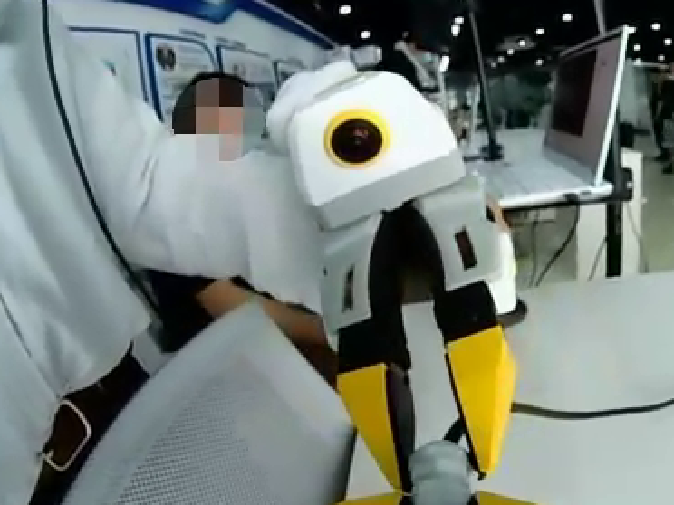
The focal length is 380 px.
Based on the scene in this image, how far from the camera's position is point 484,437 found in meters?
0.106

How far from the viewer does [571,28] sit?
149.84 inches

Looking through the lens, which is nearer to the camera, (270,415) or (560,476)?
(560,476)

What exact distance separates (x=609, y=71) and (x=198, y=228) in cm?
55.0

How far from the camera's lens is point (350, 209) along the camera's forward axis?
0.187 m

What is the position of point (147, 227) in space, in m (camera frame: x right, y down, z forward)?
(-0.178, -0.029, 0.330)

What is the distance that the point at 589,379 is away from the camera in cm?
31.5

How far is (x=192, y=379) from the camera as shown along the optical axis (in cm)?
28.1

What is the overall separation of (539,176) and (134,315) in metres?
0.592

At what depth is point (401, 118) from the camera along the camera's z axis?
0.156 meters

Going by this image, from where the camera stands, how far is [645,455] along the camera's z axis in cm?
20.7

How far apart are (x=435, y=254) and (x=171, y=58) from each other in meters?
2.283

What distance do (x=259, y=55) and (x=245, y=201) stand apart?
3.177 meters

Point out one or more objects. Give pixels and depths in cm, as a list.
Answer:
- gland (442, 485): 9.1 cm

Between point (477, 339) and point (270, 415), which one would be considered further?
point (270, 415)

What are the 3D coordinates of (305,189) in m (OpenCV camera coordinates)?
(-0.016, -0.030, 0.182)

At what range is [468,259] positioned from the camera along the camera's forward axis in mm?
150

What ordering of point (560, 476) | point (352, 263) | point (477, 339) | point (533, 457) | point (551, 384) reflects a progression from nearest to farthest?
point (477, 339) → point (352, 263) → point (560, 476) → point (533, 457) → point (551, 384)
